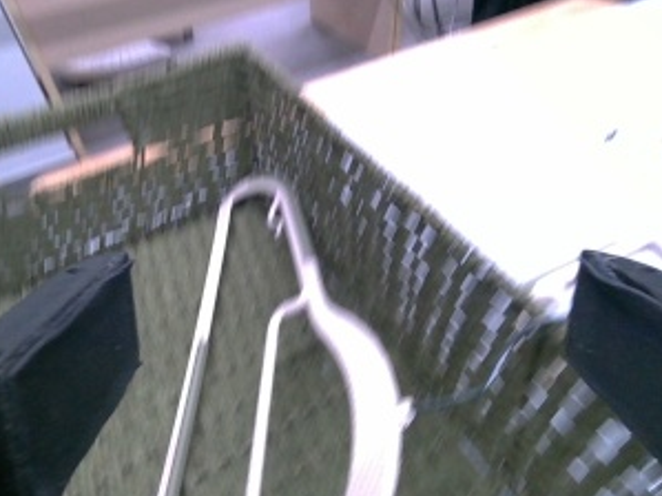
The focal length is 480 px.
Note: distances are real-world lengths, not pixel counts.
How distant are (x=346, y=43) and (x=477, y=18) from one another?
1.861 feet

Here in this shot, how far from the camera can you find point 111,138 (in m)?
1.51

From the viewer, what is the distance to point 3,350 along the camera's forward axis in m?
0.06

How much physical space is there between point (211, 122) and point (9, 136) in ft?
0.40

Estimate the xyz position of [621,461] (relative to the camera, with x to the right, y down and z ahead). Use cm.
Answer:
(9.6, 7.1, 16.5)

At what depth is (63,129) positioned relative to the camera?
0.895 feet

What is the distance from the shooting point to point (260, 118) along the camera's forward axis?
1.056ft

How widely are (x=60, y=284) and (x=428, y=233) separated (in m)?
0.15

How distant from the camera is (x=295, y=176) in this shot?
306 millimetres

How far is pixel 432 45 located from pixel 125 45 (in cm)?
102.4

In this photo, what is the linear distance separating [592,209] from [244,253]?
259mm

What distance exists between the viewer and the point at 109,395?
0.08 m

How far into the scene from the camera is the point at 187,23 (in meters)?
1.35

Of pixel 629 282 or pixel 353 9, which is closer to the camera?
pixel 629 282

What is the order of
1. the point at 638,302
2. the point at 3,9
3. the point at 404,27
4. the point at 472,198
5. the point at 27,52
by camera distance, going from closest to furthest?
1. the point at 638,302
2. the point at 472,198
3. the point at 3,9
4. the point at 27,52
5. the point at 404,27

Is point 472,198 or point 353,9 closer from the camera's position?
point 472,198

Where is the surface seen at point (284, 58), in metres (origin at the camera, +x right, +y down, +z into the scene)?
(-0.186, -0.749, 1.883)

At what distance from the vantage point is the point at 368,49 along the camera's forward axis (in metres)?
1.89

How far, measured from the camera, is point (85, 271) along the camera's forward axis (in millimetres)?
81

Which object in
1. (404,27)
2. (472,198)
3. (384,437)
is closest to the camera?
(384,437)

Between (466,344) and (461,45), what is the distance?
19.81 inches

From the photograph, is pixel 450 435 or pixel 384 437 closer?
pixel 384 437

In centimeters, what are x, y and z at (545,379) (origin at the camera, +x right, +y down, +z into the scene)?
(7.7, 4.7, 17.7)
